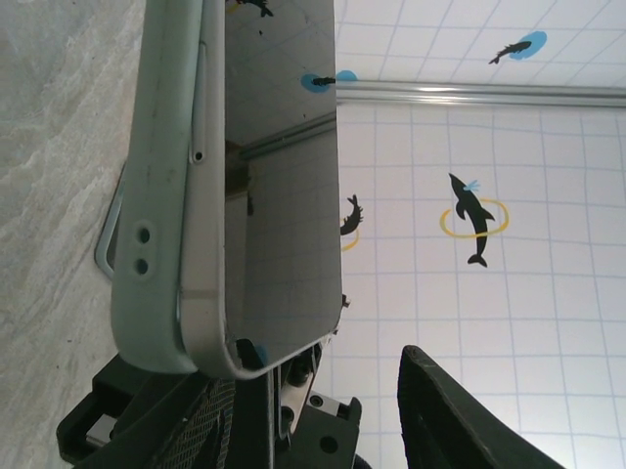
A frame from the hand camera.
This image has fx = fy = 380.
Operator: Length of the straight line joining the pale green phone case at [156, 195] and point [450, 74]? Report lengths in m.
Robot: 0.795 m.
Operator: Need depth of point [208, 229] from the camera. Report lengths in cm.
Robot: 6.1 cm.
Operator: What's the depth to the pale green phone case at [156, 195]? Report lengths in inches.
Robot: 2.4 in.
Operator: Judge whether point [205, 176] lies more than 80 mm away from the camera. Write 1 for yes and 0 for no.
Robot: 0
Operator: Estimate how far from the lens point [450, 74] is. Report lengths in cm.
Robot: 73.5 cm.
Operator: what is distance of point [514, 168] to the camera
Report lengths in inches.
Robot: 30.0 in.
